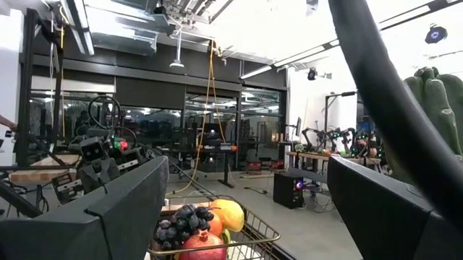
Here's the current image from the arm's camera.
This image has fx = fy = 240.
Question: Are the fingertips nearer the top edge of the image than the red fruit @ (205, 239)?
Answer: yes

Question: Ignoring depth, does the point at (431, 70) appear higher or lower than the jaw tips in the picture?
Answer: higher

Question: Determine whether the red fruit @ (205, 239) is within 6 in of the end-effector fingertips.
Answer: no

